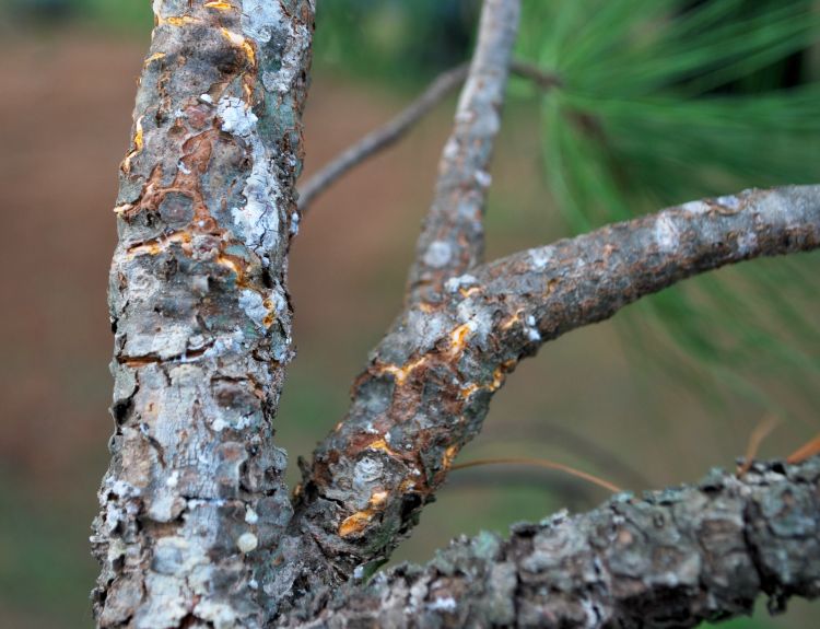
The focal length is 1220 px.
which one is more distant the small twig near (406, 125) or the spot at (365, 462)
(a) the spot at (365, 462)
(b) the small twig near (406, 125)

b

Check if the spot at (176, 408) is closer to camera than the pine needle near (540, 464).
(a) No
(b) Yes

b

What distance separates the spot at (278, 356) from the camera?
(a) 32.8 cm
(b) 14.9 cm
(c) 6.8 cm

a

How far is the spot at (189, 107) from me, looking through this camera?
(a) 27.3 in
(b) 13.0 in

b

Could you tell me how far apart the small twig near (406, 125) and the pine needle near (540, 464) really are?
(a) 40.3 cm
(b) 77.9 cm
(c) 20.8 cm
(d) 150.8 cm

c

